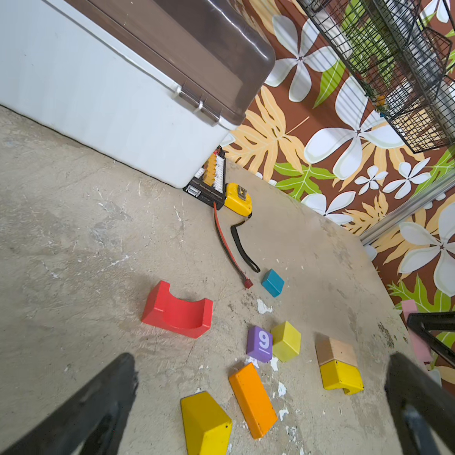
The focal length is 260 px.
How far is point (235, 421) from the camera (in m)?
0.251
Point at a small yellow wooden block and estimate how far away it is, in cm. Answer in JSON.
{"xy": [208, 424], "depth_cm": 20.9}
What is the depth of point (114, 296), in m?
0.242
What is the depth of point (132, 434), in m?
0.194
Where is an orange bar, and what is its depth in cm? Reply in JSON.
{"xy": [246, 383], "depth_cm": 26.6}
